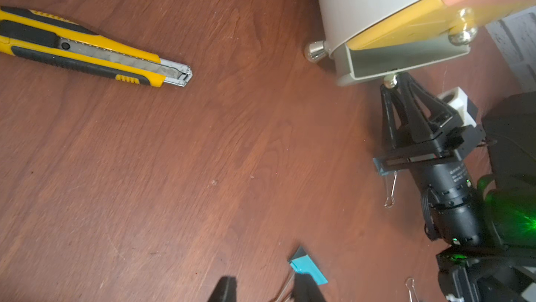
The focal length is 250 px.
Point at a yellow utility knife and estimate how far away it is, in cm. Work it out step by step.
Location: (34, 35)
Endpoints: (70, 68), (81, 26)
Size in pixels = sqrt((81 - 70)**2 + (68 - 26)**2) = 43 px
Physical size ~ 3.4 cm
Depth = focal length * physical size / size in pixels = 250 * 3.4 / 43 = 19.8 cm
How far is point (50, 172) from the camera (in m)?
0.209
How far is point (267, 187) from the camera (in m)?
0.299
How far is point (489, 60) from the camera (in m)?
0.539
